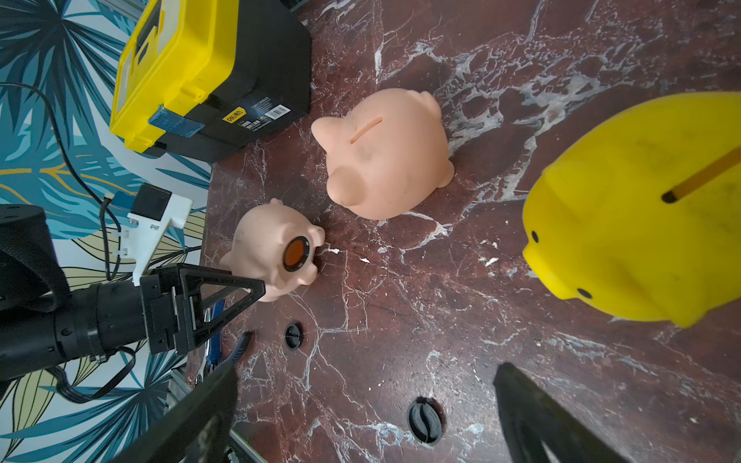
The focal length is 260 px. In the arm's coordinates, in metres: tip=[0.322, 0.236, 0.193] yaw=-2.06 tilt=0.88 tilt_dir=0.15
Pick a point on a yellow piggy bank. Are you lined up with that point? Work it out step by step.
Yellow piggy bank: pixel (631, 216)
Spot straight below the gripper: (480, 322)
Error right in the image ≈ 0.091 m
Error up in the image ≈ 0.060 m
Image right, in the arm's axes = (cos(yaw), sin(yaw)) = (cos(-2.06), sin(-2.06)) = (-0.470, -0.883)
Image up, in the arm's axes = (-sin(yaw), cos(yaw)) = (0.883, -0.470)
Move = error right * image right + error up * image up = 0.091 * (-0.470, -0.883) + 0.060 * (0.883, -0.470) = (0.010, -0.109) m
Goal = tip + move = (0.322, 0.236) + (0.010, -0.109) = (0.332, 0.127) m
Distance to move = sqrt(0.010^2 + (-0.109)^2) = 0.109 m
Lined up (within 0.02 m)? 0.109 >= 0.02, so no
